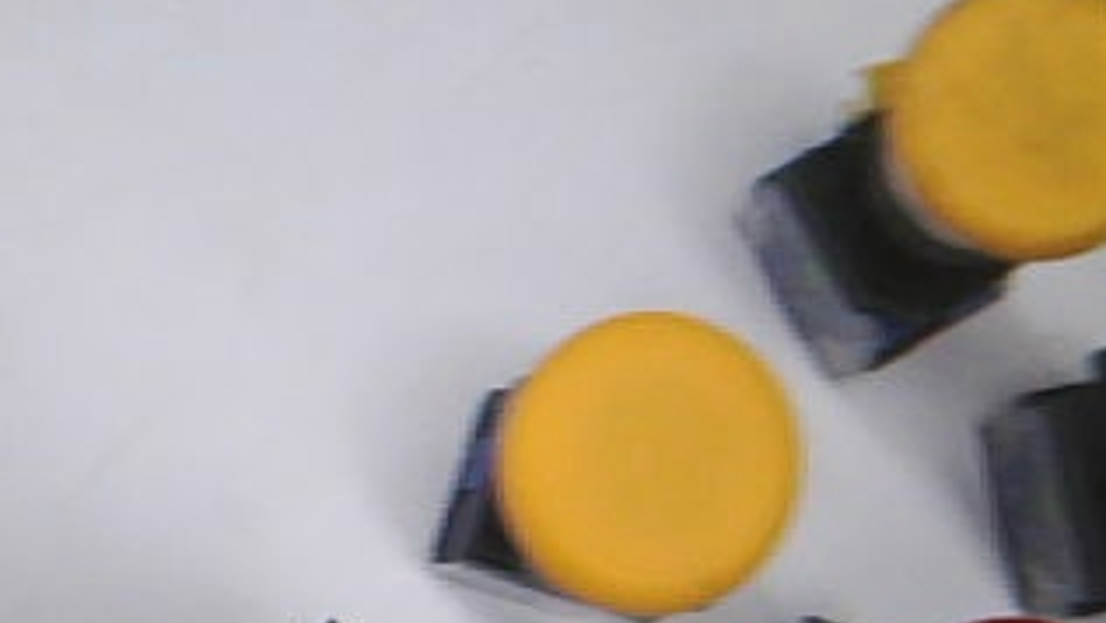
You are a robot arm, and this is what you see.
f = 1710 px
### In this picture, how far from the camera is the yellow button near (652, 456)? Use cm.
21.2

### Judging by the image, how wide do you think the yellow button near (652, 456) is? Use cm.
3.9

